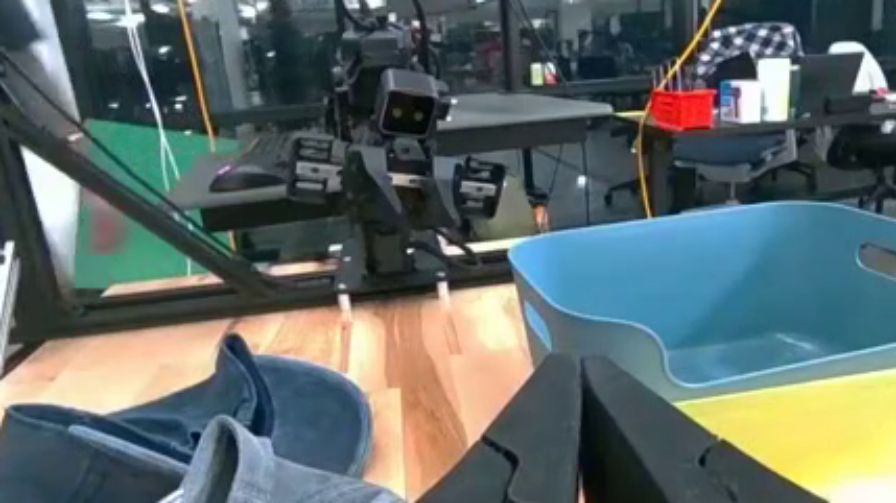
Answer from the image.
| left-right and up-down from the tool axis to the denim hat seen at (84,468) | left 26.0 centimeters, down 18.8 centimeters |
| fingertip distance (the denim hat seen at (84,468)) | 39.0 centimeters |
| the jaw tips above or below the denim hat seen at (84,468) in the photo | above |
